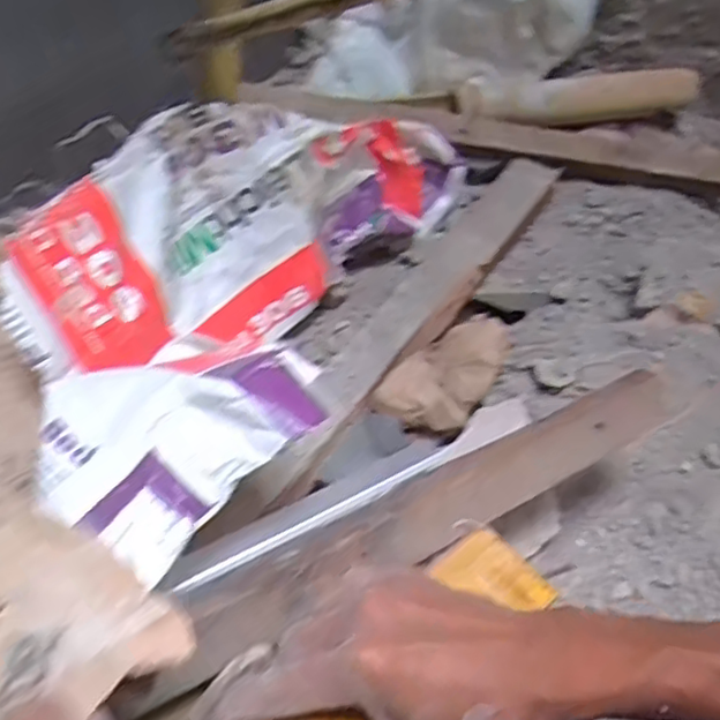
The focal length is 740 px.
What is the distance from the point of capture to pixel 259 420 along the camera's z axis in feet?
1.502

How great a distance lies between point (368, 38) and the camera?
903 millimetres

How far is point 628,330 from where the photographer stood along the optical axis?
0.721m

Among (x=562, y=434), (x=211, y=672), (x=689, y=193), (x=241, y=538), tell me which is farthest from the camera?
(x=689, y=193)

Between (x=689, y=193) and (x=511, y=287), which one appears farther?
(x=689, y=193)

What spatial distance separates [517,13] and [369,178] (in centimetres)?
29.7

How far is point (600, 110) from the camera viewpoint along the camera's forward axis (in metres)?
0.954

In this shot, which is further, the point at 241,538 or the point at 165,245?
the point at 165,245

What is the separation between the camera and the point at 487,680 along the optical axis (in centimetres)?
30.5

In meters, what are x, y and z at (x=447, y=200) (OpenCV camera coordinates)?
(0.101, -0.185, 0.862)

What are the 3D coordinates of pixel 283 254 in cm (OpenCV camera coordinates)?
(-7.5, -10.3, 72.9)

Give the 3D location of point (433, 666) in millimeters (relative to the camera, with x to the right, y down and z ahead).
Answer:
(30, 125, 304)

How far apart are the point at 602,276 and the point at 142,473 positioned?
1.853ft

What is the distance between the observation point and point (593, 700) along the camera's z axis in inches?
11.94

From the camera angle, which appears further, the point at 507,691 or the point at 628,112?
the point at 628,112

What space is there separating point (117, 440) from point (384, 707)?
24.6 cm

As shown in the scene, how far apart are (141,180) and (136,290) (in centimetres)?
9.5

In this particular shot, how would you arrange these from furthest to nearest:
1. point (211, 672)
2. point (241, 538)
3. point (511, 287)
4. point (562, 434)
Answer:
point (511, 287) > point (241, 538) > point (562, 434) > point (211, 672)

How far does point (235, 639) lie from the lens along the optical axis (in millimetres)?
425

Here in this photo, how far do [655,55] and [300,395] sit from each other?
76.3cm

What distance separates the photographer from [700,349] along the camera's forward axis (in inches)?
27.19

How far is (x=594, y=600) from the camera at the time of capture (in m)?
0.567

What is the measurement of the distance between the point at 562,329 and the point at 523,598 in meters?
0.391
